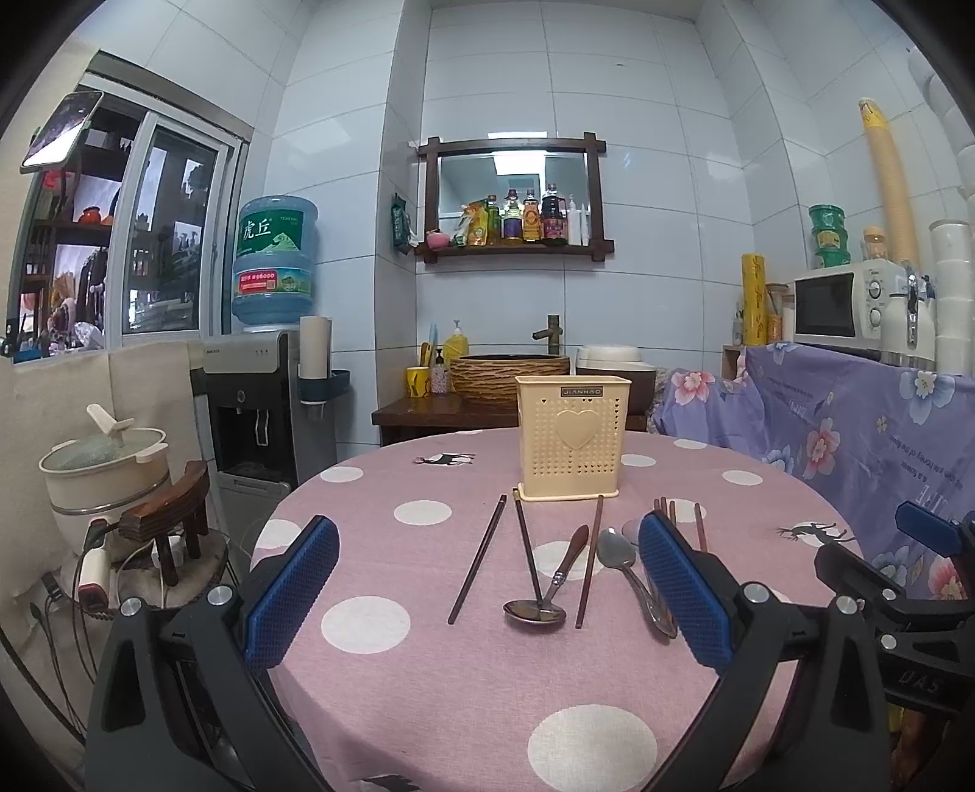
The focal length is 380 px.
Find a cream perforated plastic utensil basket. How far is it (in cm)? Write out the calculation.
Location: (570, 419)
Endpoints: (519, 438), (622, 437)
Apparent size = sqrt((622 - 519)^2 + (438 - 437)^2) = 103 px
True size: about 13.2 cm
Depth = focal length * true size / apparent size = 380 * 13.2 / 103 = 48.7 cm
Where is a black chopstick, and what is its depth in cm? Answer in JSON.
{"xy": [495, 518], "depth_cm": 42.0}
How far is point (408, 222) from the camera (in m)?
1.17
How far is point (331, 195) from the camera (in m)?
1.02
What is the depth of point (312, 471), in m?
1.03
